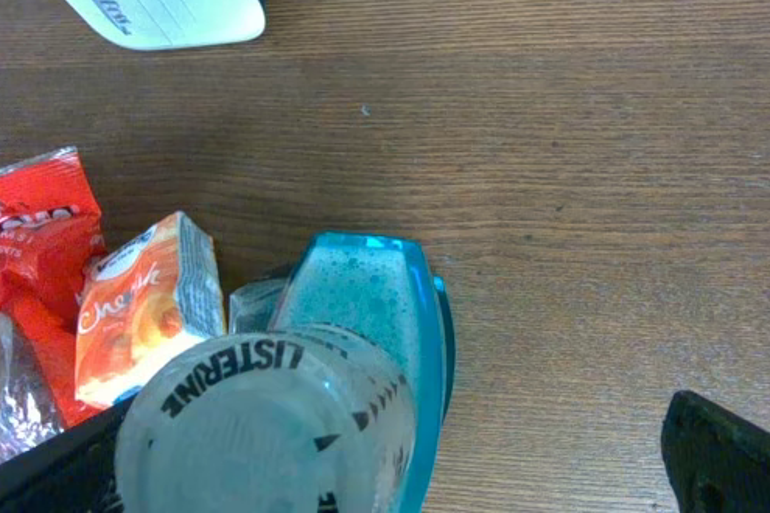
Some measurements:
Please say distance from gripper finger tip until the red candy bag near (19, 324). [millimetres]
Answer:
187
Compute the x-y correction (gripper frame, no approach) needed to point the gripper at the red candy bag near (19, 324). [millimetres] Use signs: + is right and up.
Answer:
[-157, -44]
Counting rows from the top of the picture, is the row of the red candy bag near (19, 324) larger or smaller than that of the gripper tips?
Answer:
smaller
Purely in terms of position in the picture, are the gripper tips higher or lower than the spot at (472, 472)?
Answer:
higher
